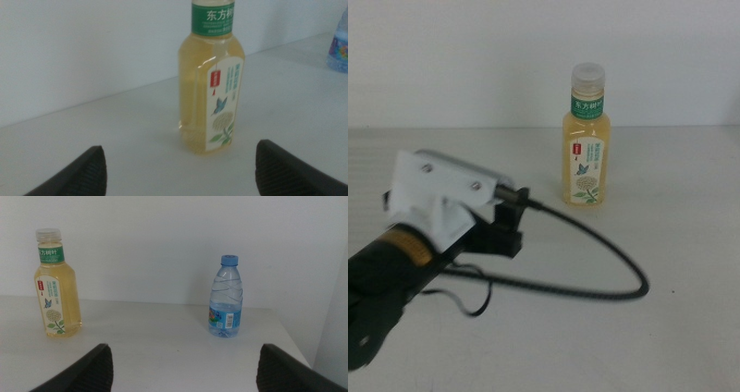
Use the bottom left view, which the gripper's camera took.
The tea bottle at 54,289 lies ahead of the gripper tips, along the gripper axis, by 0.320 m.
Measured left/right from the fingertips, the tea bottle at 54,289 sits 0.223 m to the left.
